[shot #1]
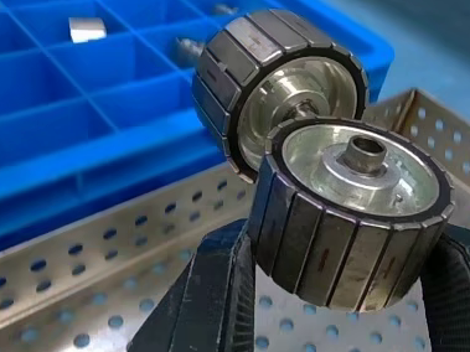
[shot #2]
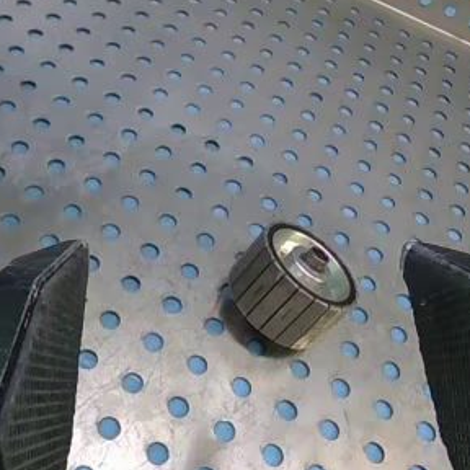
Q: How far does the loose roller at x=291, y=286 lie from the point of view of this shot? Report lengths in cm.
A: Close to 18.7 cm.
